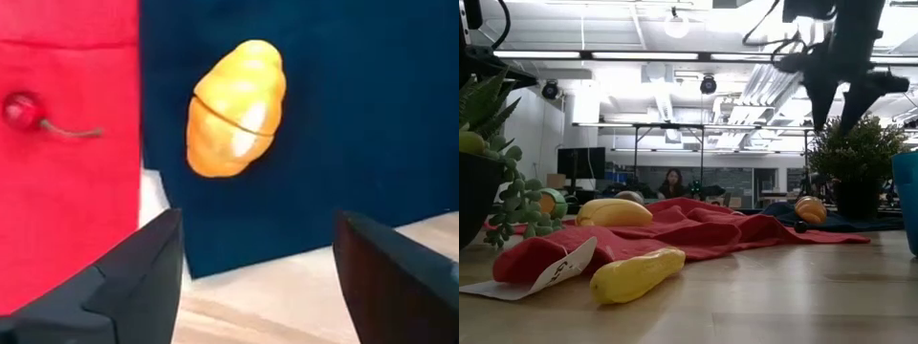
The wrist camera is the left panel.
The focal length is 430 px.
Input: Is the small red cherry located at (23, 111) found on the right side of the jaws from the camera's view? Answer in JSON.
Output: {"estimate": false}
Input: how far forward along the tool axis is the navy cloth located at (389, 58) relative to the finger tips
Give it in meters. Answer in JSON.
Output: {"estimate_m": 0.138}
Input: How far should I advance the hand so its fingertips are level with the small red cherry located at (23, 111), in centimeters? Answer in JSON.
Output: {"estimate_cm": 13.7}
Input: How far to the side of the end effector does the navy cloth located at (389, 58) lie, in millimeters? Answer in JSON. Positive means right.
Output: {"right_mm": 78}
